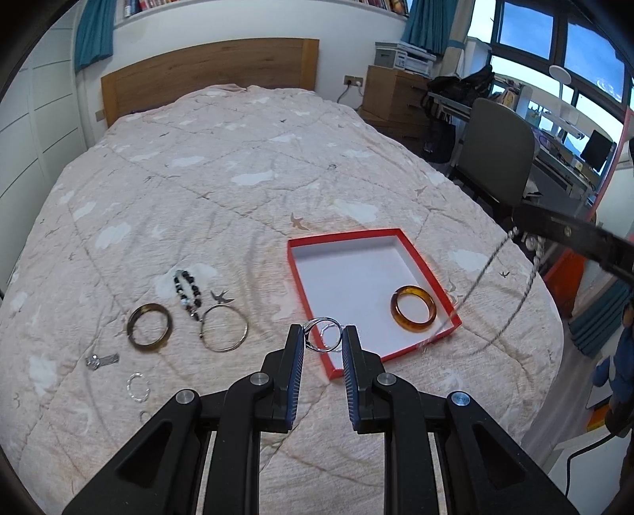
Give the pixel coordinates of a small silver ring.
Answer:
(139, 387)

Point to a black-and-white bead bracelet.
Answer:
(188, 293)

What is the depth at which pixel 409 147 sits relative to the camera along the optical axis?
5.568 feet

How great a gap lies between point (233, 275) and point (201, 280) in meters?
0.05

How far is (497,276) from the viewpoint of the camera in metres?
0.41

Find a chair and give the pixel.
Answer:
(495, 158)

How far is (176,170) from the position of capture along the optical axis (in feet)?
1.88

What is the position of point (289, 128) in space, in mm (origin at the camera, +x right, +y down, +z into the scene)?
(-128, -559, 845)

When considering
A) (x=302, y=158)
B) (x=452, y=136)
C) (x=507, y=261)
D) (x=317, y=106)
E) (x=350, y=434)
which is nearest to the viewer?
(x=350, y=434)

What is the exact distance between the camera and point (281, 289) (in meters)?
0.35

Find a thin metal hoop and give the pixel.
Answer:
(225,328)

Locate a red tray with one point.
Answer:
(295, 257)

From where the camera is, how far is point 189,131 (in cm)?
79.5

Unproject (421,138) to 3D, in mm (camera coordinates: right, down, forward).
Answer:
(793, -1061, 1645)

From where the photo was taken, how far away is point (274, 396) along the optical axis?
74mm

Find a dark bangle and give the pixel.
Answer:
[149,327]

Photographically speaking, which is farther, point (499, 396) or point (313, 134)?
point (313, 134)

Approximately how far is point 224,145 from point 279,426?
33.48 inches

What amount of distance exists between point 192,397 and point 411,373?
281 mm

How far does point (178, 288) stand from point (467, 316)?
0.46 m

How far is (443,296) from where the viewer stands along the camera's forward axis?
0.34 metres

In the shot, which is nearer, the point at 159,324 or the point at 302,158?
the point at 159,324

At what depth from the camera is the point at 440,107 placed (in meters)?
1.24
